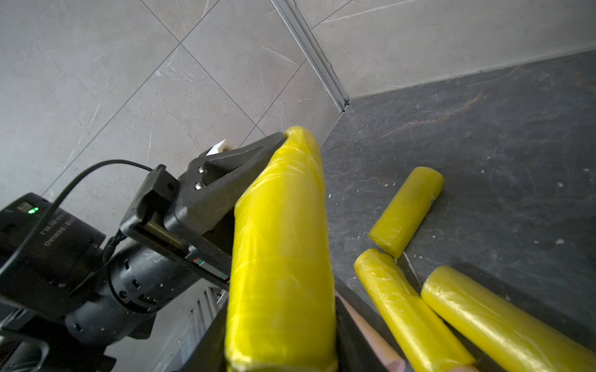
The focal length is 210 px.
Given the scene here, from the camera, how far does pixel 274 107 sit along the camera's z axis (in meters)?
0.63

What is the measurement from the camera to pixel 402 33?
1.520ft

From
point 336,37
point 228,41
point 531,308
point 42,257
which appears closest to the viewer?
point 42,257

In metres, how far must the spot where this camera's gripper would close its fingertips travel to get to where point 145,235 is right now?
0.09

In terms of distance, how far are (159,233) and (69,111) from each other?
0.49 metres

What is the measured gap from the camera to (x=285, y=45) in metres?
0.61

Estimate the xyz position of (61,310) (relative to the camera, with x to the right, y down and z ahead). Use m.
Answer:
(-0.150, 0.077, 0.139)

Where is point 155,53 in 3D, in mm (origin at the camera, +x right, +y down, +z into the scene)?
(-294, -279, 467)

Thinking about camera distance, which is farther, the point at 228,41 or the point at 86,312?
the point at 228,41

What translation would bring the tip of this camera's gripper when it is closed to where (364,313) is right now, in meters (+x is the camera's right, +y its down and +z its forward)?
(0.114, 0.124, 0.211)

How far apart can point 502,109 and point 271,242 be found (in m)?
0.46

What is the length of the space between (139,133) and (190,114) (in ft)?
0.39

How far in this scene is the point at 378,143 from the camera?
48.2 centimetres

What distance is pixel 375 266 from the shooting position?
0.29 m

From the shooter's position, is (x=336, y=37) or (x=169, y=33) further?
(x=336, y=37)

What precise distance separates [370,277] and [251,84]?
0.53 m

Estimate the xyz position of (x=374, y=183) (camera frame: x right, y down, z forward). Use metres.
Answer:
(0.179, -0.006, 0.427)

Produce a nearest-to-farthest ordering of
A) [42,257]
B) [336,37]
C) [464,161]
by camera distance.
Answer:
[42,257], [464,161], [336,37]

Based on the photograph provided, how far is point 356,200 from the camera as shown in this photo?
43.4cm

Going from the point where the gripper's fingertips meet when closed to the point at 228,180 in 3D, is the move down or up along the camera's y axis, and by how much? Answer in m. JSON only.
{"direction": "up", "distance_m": 0.054}

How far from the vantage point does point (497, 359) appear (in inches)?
7.27

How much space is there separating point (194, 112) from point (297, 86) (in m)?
0.32

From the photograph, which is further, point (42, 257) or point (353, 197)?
point (353, 197)

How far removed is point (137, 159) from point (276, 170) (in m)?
0.51

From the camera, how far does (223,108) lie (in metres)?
0.56

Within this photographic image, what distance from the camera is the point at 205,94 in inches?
20.92

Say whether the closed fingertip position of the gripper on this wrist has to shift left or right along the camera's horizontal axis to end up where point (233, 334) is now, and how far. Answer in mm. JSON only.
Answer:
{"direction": "left", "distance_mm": 17}
